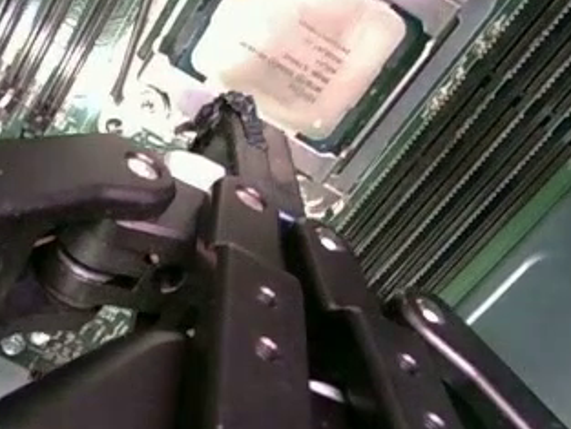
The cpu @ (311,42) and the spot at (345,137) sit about 29 mm from each other.
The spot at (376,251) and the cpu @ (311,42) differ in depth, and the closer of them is the cpu @ (311,42).
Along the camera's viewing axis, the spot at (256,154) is 152 mm out.
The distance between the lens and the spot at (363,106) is 195 mm.
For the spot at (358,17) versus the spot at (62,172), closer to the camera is the spot at (62,172).
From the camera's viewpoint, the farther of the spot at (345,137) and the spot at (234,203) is the spot at (345,137).
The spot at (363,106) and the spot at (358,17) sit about 24 mm from each other.
